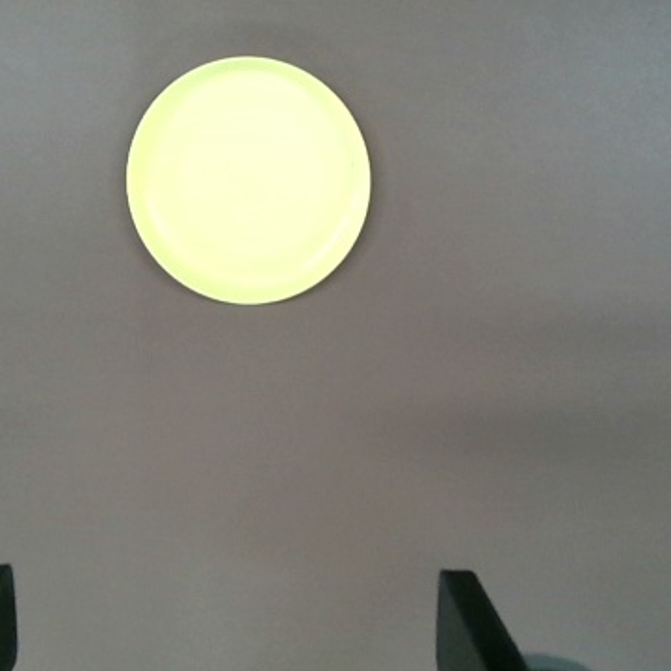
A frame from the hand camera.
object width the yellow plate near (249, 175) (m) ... 0.18
